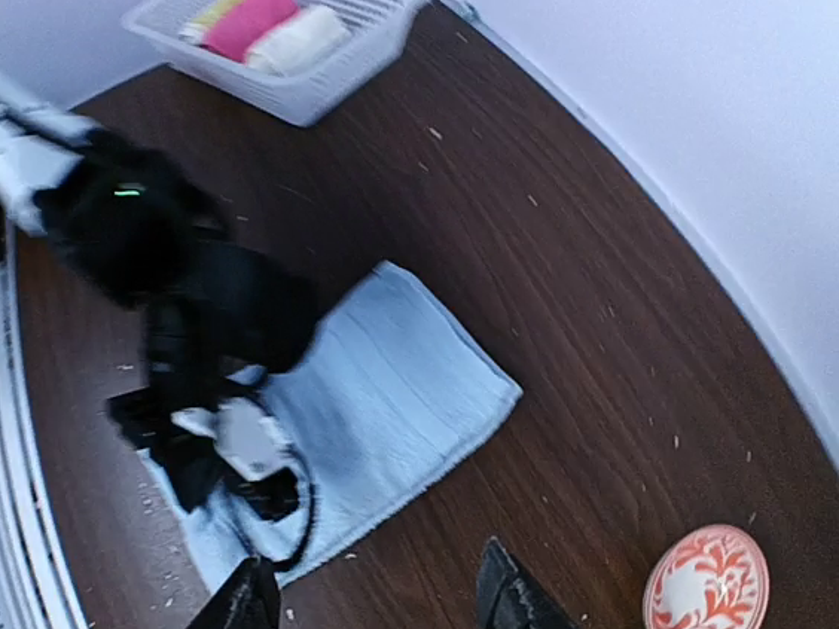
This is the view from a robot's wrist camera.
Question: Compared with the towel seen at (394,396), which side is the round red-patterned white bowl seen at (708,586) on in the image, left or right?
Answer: right

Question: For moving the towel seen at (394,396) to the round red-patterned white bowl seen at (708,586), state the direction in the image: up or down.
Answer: down

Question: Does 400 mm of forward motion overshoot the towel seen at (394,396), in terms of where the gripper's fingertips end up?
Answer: yes

